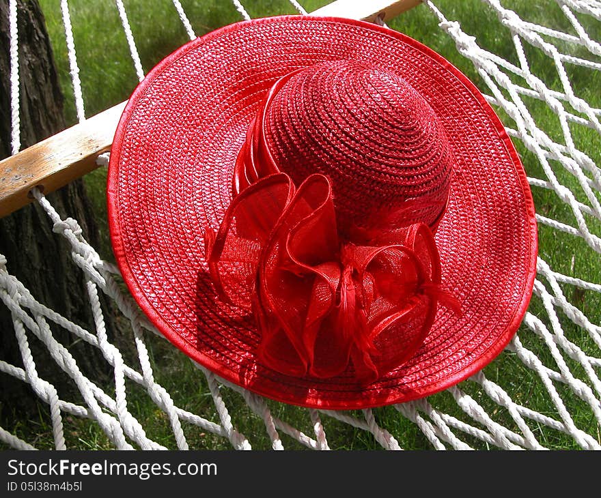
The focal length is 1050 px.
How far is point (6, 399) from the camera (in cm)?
129.8
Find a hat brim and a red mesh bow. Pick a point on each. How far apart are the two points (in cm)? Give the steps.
Hat brim: pixel (197, 196), depth ≈ 102.1 cm
Red mesh bow: pixel (322, 273), depth ≈ 90.4 cm
Gap in the image plane ≈ 14.0 cm
Depth gap = 102.1 − 90.4 = 11.7 cm
Distance = √(gap in the image plane² + depth gap²) = √(14.0² + 11.7²) = 18.2 cm
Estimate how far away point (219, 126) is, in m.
1.065
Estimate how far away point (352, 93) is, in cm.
92.8
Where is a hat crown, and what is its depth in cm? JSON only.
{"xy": [362, 142], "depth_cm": 91.5}
